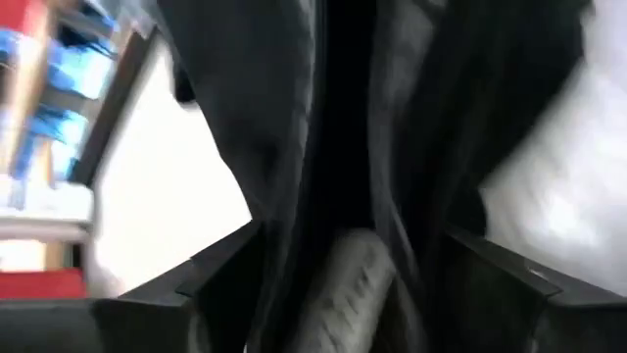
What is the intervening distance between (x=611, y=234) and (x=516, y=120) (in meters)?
0.041

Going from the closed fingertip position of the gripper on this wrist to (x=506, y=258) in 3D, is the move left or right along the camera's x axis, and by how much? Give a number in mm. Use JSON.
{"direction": "right", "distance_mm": 35}

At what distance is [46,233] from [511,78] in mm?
482

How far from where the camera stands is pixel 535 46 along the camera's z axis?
3.91 inches

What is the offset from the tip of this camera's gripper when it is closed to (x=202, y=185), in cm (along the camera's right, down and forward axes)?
(-9.5, -1.4, 12.7)

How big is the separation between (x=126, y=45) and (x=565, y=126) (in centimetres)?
47.2

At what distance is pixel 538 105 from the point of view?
9.8 centimetres

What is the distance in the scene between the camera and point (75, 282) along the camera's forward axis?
0.342 metres

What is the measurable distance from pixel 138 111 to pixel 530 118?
1.319ft

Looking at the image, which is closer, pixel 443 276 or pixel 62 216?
pixel 443 276

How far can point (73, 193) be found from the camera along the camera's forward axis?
1.327 feet

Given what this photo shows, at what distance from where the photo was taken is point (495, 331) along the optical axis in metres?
0.071

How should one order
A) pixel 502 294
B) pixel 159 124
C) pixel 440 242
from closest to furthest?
1. pixel 502 294
2. pixel 440 242
3. pixel 159 124

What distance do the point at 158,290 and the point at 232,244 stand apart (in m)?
0.025

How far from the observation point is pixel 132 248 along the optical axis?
0.312m

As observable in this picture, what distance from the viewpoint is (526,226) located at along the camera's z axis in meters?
0.095

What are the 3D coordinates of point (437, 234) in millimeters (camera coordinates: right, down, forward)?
(37, 17, 97)

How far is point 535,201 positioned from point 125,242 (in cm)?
35.8

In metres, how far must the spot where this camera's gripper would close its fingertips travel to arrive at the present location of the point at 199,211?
0.155

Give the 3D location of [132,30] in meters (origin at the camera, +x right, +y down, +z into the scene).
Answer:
(-0.234, -0.189, 0.401)

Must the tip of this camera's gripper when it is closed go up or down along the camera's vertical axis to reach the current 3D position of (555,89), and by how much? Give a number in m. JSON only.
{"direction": "up", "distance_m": 0.046}

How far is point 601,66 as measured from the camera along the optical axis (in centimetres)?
8.9

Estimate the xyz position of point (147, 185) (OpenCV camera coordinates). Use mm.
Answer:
(-169, 6, 316)

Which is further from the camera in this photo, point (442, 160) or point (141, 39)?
point (141, 39)

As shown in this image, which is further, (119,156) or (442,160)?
(119,156)

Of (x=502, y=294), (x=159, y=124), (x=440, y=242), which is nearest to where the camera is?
(x=502, y=294)

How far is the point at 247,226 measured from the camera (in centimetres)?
10.0
